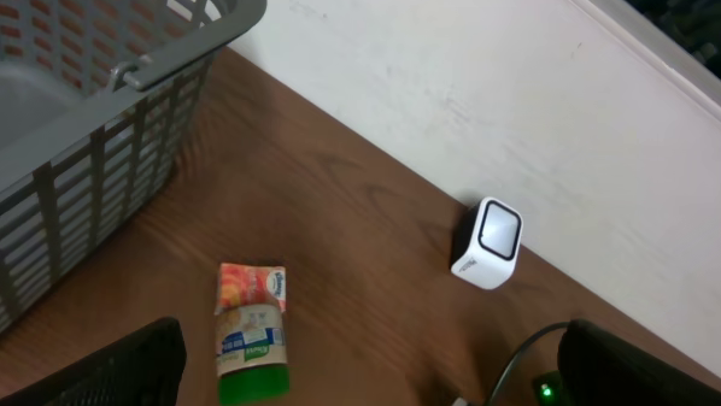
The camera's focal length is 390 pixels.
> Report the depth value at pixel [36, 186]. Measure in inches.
8.3in, roughly.
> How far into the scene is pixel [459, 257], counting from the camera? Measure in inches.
23.8in or so.
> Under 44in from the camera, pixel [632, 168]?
yes
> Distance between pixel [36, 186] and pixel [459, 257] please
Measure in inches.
roughly 20.4in
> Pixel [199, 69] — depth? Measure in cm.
It's roughly 30.1cm from the lens.
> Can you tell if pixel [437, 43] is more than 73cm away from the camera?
no
